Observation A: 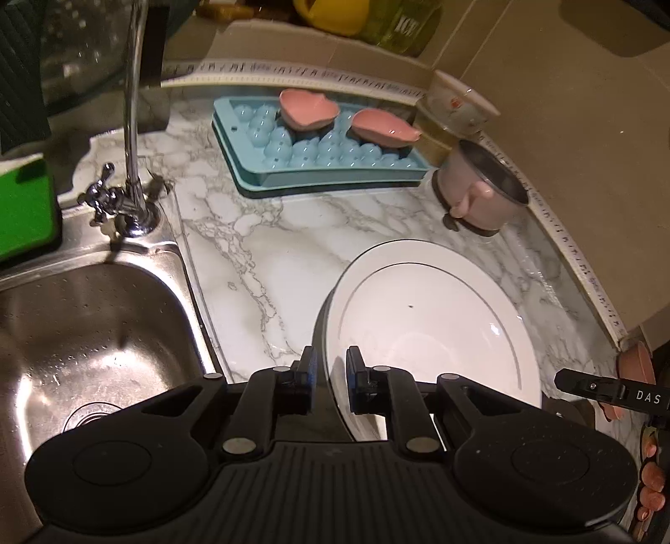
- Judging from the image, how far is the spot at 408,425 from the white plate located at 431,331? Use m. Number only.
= 0.176
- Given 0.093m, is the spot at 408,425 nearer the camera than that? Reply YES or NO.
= YES
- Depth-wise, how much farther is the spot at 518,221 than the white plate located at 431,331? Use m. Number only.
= 0.180
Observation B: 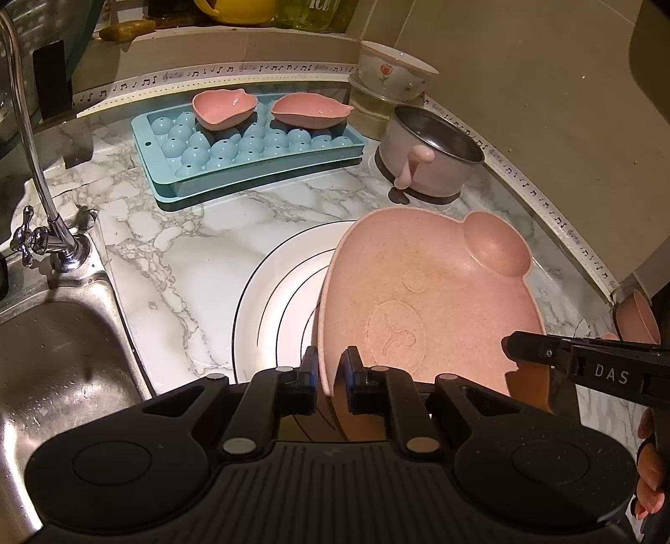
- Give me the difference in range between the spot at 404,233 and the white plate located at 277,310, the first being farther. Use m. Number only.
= 0.030
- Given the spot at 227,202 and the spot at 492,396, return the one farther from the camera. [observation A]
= spot at 227,202
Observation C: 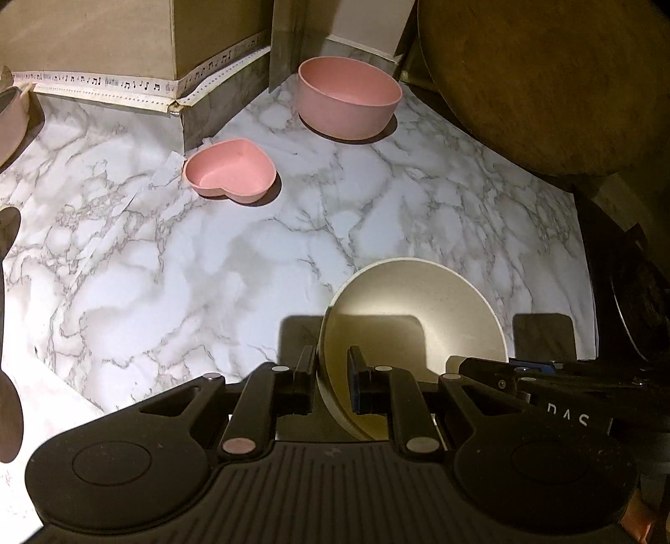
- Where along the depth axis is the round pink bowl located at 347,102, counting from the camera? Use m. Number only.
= 0.255
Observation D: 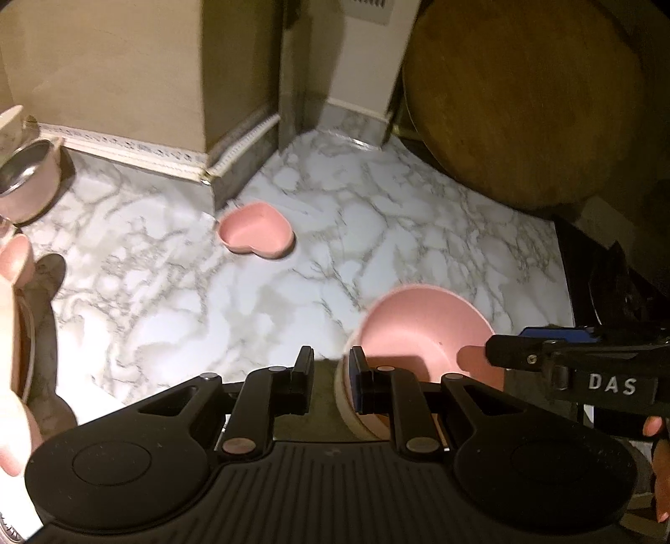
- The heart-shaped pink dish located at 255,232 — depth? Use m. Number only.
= 0.335
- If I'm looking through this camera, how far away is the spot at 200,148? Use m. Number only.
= 0.282
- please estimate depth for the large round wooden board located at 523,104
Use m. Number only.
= 0.316
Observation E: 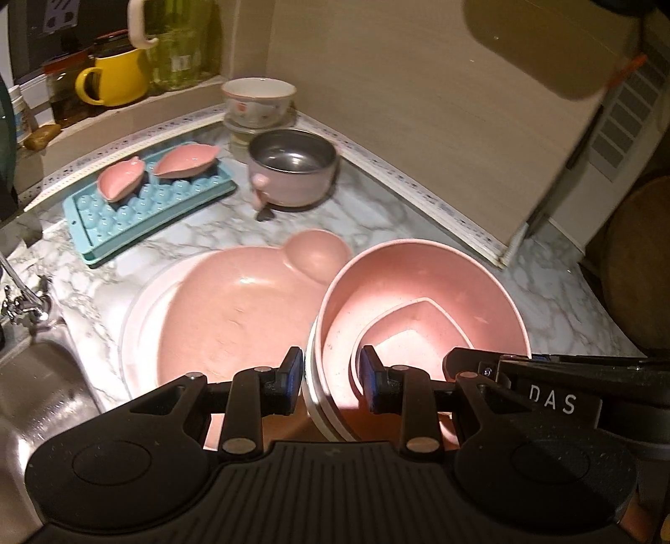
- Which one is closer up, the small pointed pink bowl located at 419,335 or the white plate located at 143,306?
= small pointed pink bowl
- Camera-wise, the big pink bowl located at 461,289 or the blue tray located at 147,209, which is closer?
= big pink bowl
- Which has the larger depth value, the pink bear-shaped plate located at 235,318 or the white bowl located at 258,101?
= white bowl
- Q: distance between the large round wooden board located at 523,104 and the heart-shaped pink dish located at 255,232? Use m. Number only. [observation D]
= 0.387
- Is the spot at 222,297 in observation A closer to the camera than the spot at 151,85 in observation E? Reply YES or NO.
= YES
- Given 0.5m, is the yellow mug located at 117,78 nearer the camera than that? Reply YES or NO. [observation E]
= YES
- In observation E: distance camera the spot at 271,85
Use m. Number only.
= 0.427
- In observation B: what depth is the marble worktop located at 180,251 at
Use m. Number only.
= 0.221
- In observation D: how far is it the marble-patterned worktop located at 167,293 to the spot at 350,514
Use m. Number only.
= 0.290
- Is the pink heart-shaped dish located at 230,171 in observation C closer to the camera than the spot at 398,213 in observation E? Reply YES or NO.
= YES
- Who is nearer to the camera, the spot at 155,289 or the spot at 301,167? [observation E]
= spot at 155,289
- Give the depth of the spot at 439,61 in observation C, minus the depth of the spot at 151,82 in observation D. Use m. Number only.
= 0.081
